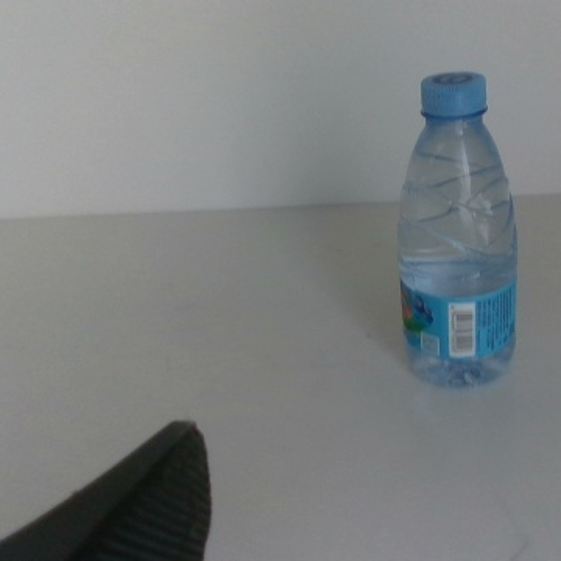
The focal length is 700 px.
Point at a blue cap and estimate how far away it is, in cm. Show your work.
Position in the image: (452, 91)
Opposite edges: (421, 95), (485, 95)
Apparent size = 485 − 421 = 64 px
Real size ≈ 3.0 cm
Distance = focal length × real size ÷ apparent size = 700 × 3.0 ÷ 64 = 32.8 cm
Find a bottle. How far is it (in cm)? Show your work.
Position in the image: (455, 220)
Opposite edges: (399, 229), (515, 229)
Apparent size = 515 − 399 = 116 px
Real size ≈ 6.0 cm
Distance = focal length × real size ÷ apparent size = 700 × 6.0 ÷ 116 = 36.2 cm
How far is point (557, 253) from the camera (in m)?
0.541
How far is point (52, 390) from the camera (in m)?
0.422
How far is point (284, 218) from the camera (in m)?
0.636
